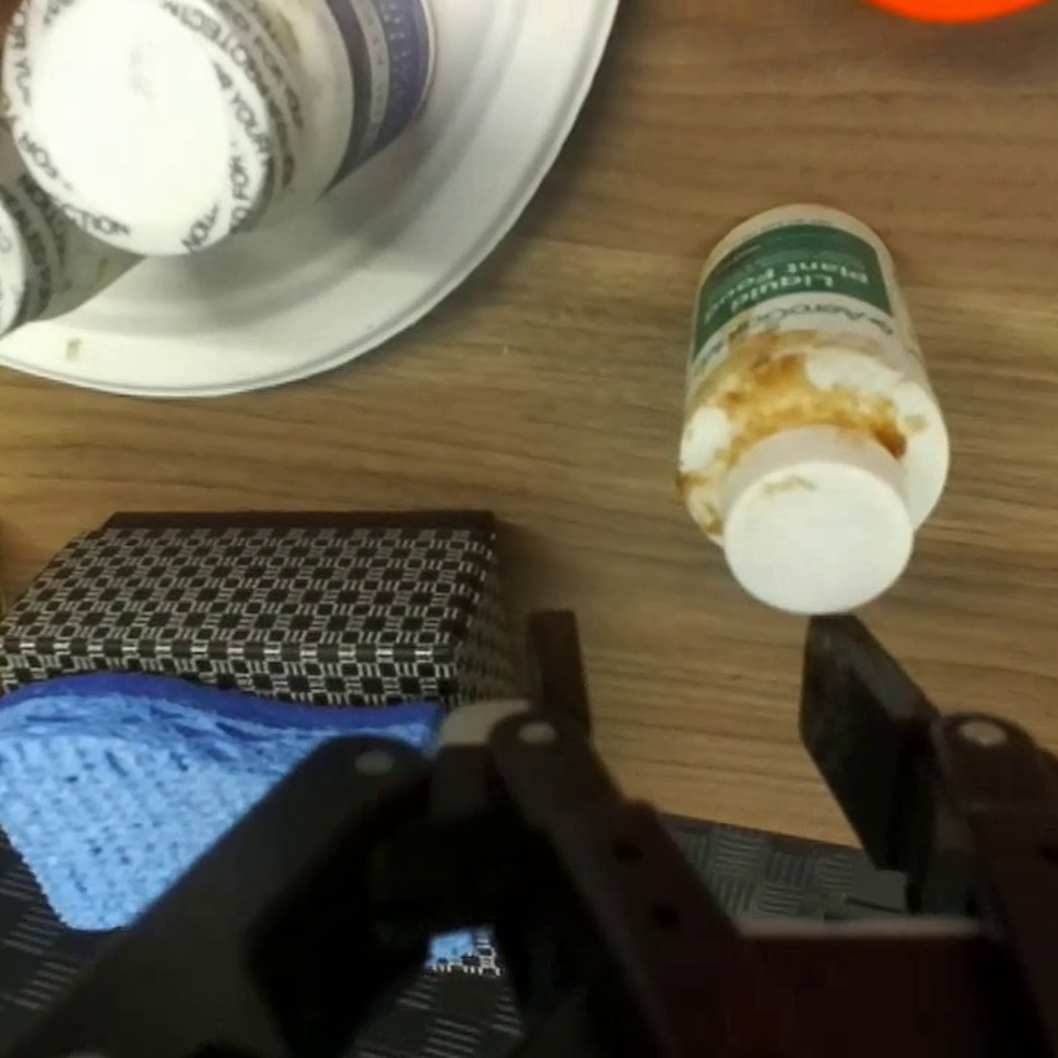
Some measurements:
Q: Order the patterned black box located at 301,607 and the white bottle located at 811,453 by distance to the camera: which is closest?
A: The white bottle is closest.
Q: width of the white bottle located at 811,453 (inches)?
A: It's about 1.5 inches across.
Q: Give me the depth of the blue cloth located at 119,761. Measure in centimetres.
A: 23.2 centimetres from the camera.
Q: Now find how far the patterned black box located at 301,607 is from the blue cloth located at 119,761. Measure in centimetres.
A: ~5.1 centimetres
